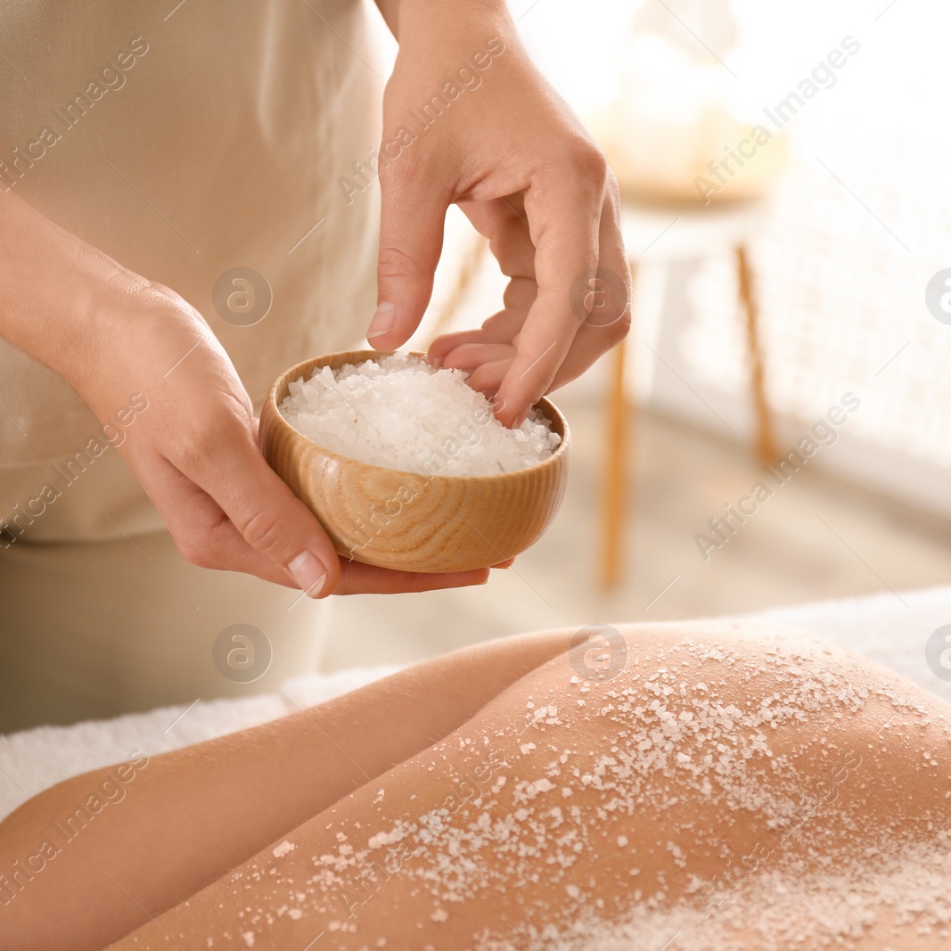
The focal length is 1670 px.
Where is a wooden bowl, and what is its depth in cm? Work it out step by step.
Pixel: (414, 496)
Endpoints: (263, 454), (545, 528)
Span in the image = √((545 − 263)² + (528 − 454)²) = 292 px
Actual span ≈ 10.7 cm
Depth = focal length × actual span / span in the image = 1670 × 10.7 / 292 = 61.2 cm
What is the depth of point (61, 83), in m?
0.70
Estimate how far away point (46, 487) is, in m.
0.77
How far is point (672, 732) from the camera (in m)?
0.63
